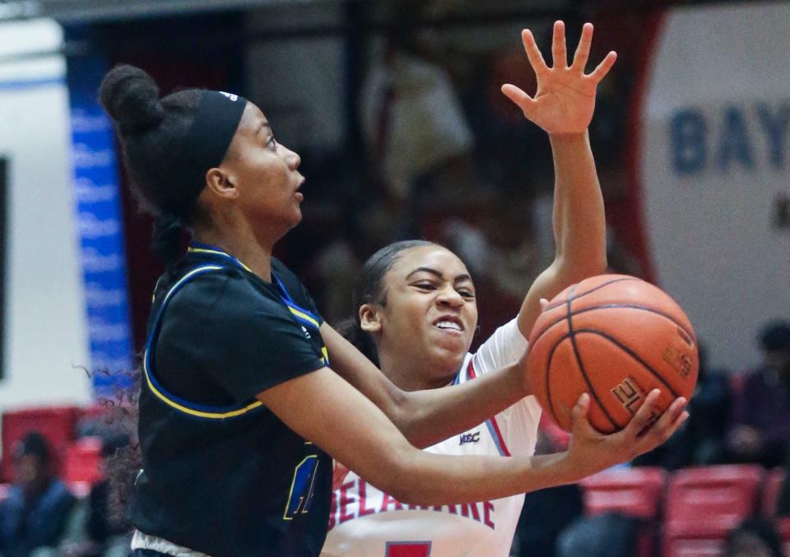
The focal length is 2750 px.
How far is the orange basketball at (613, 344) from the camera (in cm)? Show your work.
Endpoints: (527, 354), (698, 354)
Physical size ≈ 31.1 cm
Size in pixels = 698 - 527 = 171 px
Depth = focal length * physical size / size in pixels = 2750 * 31.1 / 171 = 500.1 cm
